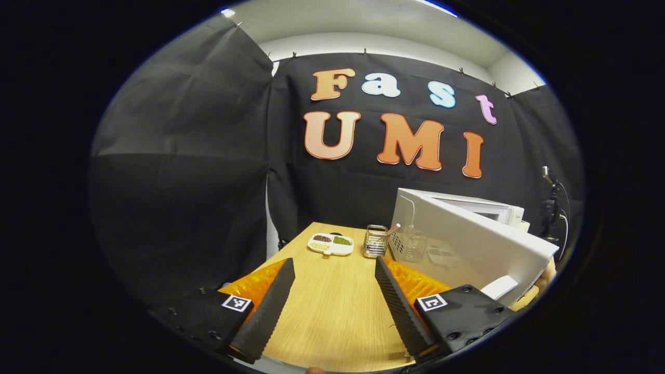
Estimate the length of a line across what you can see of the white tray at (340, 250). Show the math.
Actual size ≈ 15.8 cm
Edges: (308, 242), (353, 247)
Size in the image = √((353 − 308)² + (247 − 242)²) = 45 px
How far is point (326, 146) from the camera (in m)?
0.911
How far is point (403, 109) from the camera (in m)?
0.796
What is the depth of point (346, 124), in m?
0.868
